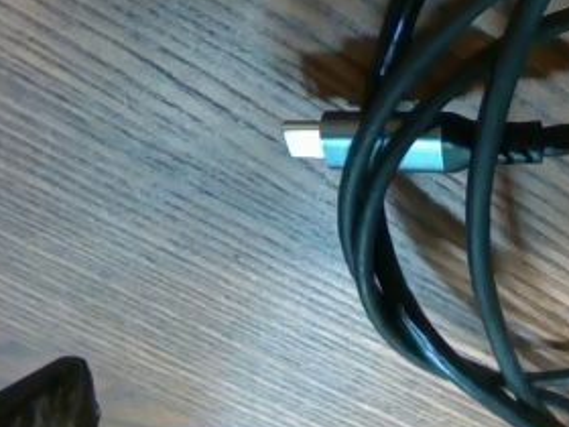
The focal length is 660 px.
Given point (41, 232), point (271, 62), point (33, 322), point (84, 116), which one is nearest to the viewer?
point (271, 62)

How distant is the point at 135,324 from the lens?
0.18 meters

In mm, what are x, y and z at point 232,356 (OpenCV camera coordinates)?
(-12, 37, 177)

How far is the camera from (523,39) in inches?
3.65

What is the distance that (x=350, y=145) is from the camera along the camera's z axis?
4.45 inches

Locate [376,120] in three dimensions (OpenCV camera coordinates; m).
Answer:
(0.015, -0.015, 0.107)

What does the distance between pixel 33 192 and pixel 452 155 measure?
0.10 meters

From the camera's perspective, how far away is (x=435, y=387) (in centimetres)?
16.5

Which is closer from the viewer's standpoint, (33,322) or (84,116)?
(84,116)

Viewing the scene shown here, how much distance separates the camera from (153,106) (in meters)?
0.13

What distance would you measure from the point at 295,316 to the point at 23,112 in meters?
0.07

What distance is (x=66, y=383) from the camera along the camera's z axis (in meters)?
0.10

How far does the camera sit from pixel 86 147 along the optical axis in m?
0.14

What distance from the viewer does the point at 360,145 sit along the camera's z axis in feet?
0.36

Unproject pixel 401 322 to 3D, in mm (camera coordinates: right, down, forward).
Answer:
(25, 23, 137)

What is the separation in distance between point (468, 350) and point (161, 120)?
0.284 feet

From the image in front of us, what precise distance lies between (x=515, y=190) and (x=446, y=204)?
14 mm

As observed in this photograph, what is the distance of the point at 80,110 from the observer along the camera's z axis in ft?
0.45

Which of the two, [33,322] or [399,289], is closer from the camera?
[399,289]

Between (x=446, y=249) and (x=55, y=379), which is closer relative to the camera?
(x=55, y=379)

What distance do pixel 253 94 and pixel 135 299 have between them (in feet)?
0.23

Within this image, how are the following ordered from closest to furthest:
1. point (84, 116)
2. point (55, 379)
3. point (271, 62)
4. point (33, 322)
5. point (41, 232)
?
1. point (55, 379)
2. point (271, 62)
3. point (84, 116)
4. point (41, 232)
5. point (33, 322)
